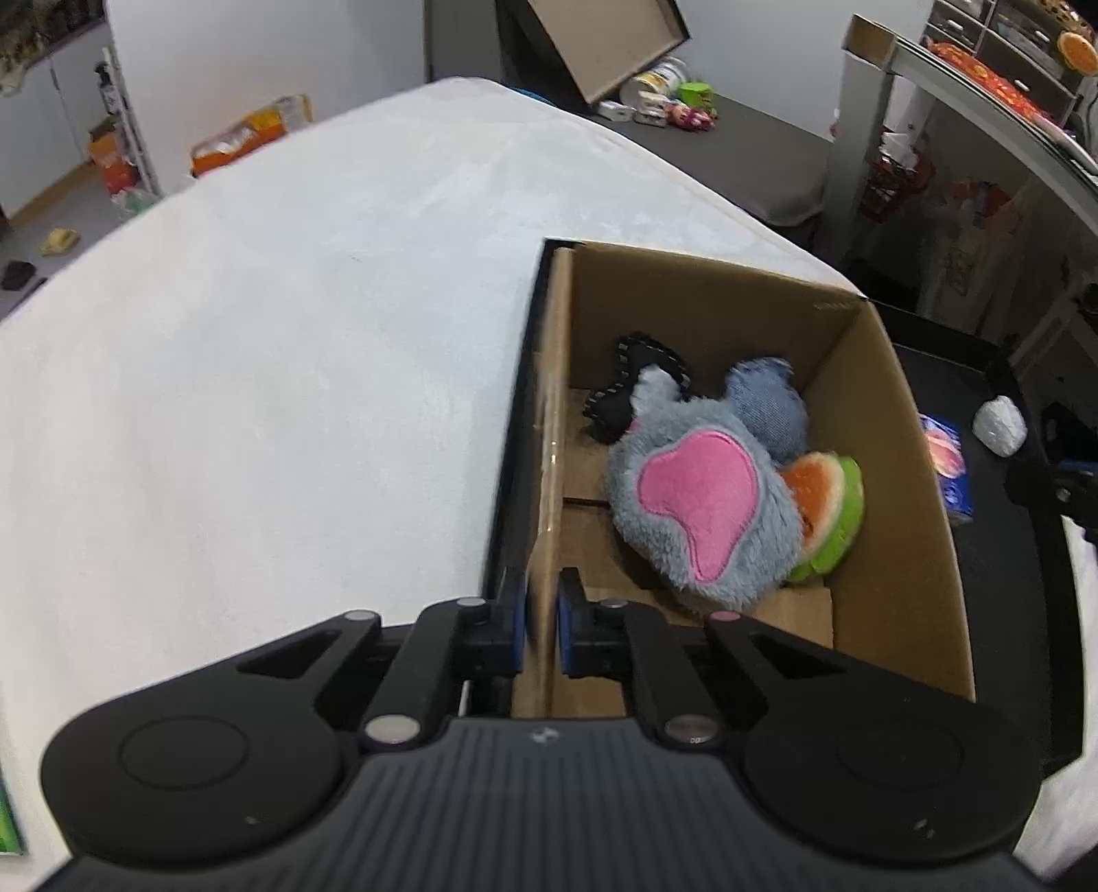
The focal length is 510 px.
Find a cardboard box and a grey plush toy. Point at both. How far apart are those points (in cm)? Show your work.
Cardboard box: at (890, 608), depth ~ 17.2 cm
Grey plush toy: at (695, 490), depth ~ 17.8 cm
Gap across the image ~ 10.5 cm
Depth gap = 17.8 - 17.2 = 0.6 cm
Distance = sqrt(gap across the image**2 + depth gap**2) = sqrt(10.5**2 + 0.6**2) = 10.5 cm
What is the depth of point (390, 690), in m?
0.07
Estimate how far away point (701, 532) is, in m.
0.17
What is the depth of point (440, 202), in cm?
38.4
